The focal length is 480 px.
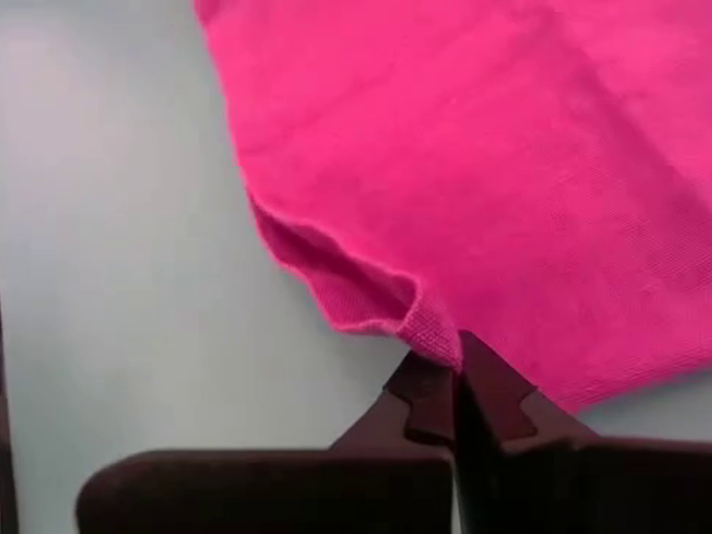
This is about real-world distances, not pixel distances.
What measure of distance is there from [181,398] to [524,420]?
12.3cm

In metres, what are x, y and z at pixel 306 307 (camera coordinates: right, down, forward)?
(-0.015, 0.012, 0.148)

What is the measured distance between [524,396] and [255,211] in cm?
11.8

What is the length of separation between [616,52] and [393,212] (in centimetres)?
8.4

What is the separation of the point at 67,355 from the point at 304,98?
0.129m

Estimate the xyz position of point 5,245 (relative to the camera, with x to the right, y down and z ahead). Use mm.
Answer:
(-155, -9, 223)

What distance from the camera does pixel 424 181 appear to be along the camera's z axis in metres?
0.154

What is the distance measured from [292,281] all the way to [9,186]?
171mm

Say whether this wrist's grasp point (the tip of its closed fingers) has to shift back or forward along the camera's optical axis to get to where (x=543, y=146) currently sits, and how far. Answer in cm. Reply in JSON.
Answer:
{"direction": "forward", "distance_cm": 3.2}

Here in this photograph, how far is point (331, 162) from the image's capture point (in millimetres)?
172

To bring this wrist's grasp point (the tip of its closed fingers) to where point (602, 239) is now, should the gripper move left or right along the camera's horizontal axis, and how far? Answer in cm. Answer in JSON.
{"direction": "right", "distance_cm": 4.7}

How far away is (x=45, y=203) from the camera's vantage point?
221 mm

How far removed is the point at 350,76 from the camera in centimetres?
17.9

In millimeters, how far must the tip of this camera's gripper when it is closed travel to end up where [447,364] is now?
24

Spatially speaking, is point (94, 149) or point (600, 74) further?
point (94, 149)

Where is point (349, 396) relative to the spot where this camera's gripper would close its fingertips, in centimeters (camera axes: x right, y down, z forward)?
(-2.1, 1.7, 2.5)

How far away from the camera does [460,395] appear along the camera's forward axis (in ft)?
0.256

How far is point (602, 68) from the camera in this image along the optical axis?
13.9cm

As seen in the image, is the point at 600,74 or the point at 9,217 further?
the point at 9,217

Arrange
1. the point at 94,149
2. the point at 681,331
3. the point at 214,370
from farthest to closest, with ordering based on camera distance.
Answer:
the point at 94,149 > the point at 214,370 > the point at 681,331

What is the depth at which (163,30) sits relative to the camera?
228 mm

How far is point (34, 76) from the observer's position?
260mm

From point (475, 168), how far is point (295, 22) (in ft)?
0.329

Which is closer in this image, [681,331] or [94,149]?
[681,331]

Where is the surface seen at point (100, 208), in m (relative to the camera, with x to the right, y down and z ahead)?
(-0.105, -0.024, 0.205)

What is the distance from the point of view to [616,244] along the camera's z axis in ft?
0.397

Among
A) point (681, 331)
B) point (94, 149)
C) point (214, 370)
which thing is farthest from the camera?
point (94, 149)
